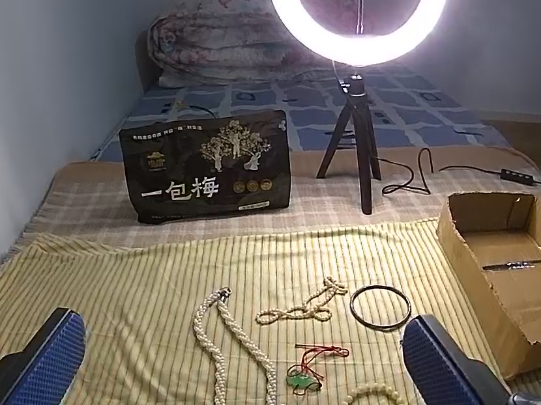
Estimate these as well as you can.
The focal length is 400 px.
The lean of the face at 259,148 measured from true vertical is 12°.
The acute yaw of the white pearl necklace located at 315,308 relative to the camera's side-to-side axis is 30°.
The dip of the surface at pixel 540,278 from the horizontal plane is 1°.
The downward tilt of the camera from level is 32°.
